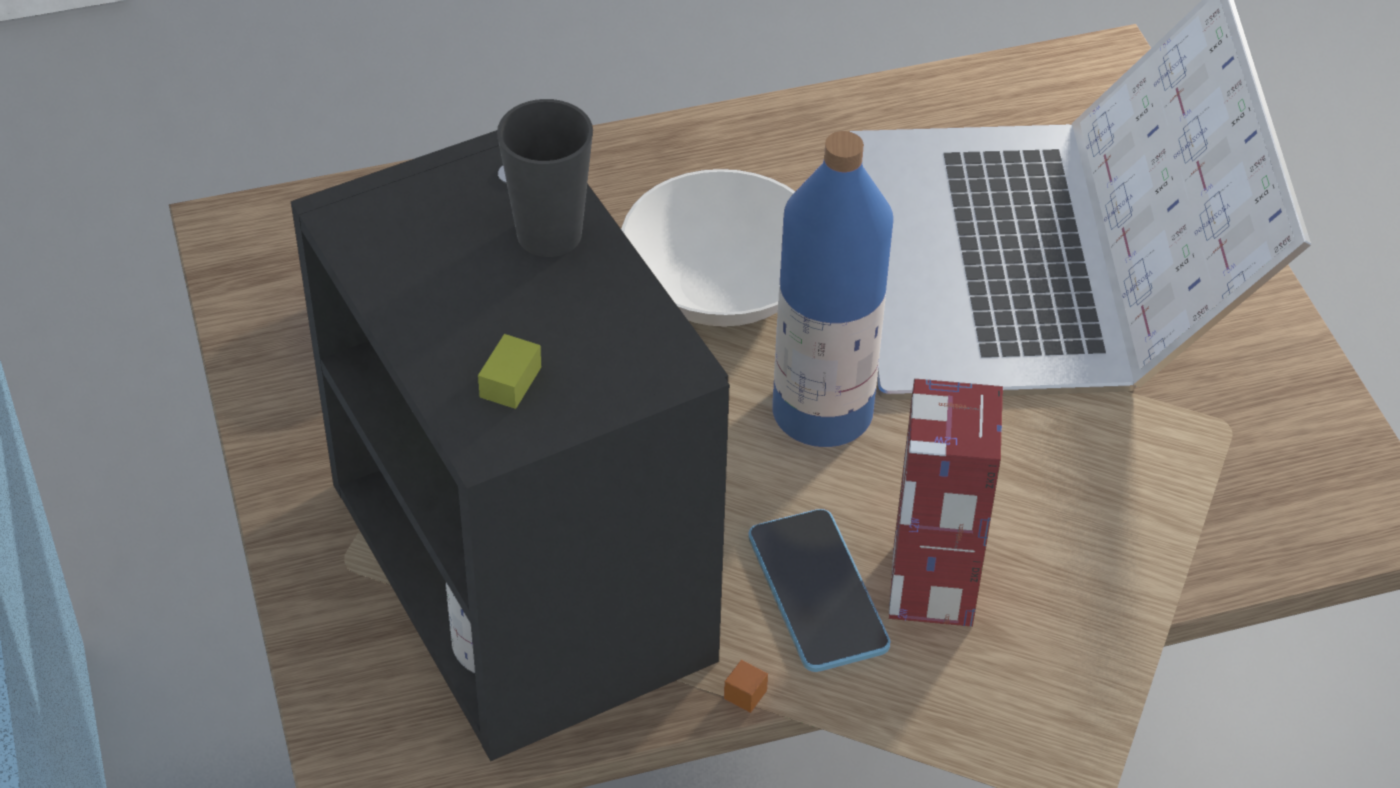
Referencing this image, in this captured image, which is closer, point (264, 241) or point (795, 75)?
point (264, 241)

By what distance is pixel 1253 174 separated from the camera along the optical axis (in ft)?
6.912

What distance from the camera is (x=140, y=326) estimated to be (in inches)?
120.62

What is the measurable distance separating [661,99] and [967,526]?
62.20 inches

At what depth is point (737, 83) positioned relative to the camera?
3.384 meters

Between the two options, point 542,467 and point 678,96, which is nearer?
point 542,467

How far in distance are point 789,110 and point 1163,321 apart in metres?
0.456

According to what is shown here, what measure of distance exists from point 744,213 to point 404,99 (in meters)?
1.204

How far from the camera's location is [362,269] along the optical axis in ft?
5.821

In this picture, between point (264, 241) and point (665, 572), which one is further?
point (264, 241)

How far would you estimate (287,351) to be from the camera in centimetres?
216.8

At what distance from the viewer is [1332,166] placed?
10.804 ft

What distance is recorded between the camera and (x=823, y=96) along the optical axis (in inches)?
94.62

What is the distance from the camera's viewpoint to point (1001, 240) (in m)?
2.256

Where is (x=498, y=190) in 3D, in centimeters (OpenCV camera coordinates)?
(-15.0, -15.2, 183.1)

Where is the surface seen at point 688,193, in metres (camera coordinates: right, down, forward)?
(-0.011, -0.184, 2.250)

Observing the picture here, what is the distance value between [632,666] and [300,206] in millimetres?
433
